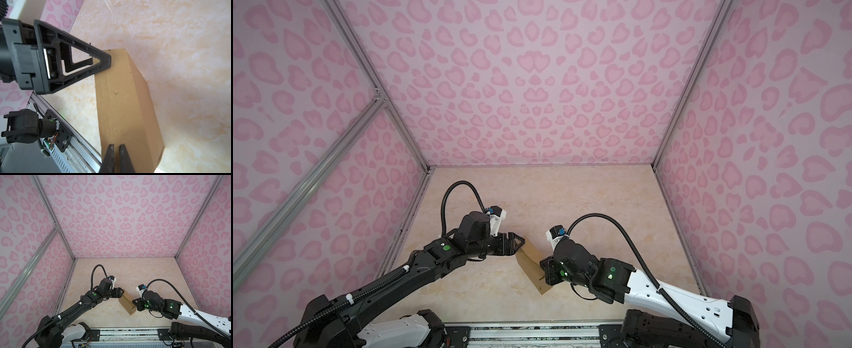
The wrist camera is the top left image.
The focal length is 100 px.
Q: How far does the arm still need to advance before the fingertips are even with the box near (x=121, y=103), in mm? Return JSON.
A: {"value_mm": 41}
